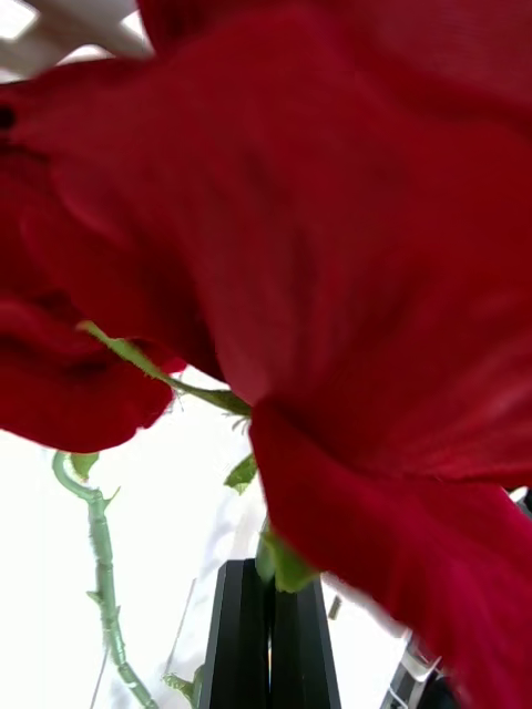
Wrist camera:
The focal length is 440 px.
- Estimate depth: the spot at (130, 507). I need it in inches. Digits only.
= 7.6
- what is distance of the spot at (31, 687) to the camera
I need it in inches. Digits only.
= 7.6
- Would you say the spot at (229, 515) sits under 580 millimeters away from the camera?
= Yep.
